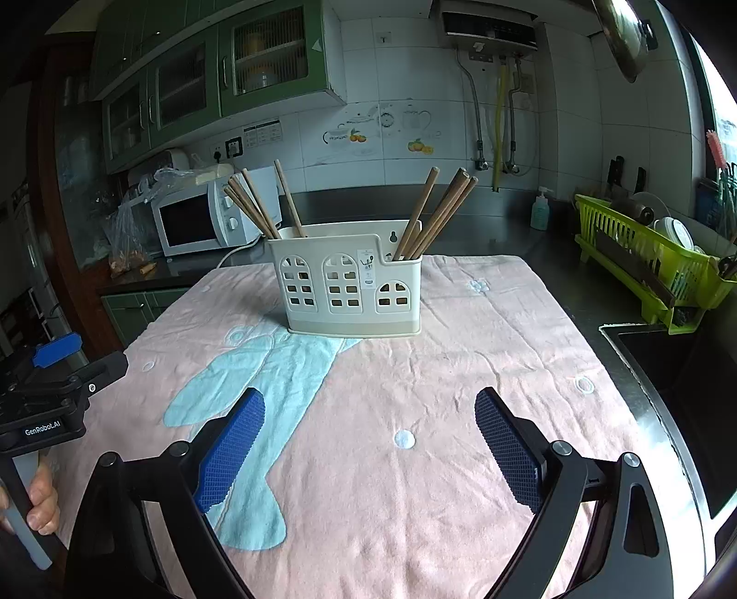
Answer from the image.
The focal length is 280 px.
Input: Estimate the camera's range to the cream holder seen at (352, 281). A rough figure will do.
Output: 35 centimetres
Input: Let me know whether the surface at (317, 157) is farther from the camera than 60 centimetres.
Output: yep
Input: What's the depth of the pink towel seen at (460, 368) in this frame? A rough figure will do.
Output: 32 centimetres
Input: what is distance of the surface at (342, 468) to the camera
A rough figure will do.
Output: 23 centimetres
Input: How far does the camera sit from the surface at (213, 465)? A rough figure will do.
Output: 7 centimetres
